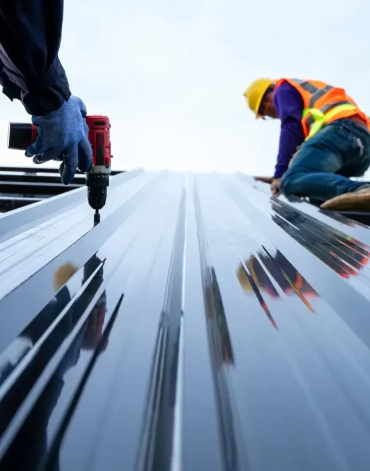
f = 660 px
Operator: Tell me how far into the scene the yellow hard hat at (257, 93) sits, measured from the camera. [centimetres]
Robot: 394.9 cm
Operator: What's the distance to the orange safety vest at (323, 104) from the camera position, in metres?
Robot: 3.601 m
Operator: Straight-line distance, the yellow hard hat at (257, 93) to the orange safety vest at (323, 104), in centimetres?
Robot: 49.1 cm
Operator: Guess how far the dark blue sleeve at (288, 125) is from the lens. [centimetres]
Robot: 375.6 cm
